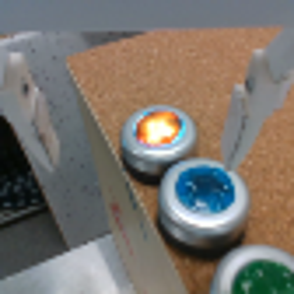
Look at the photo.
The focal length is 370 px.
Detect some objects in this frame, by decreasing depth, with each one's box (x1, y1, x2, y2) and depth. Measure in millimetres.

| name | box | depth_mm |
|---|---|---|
| black keyboard | [0, 119, 46, 224] | 1846 |
| silver blue button light | [158, 158, 248, 248] | 263 |

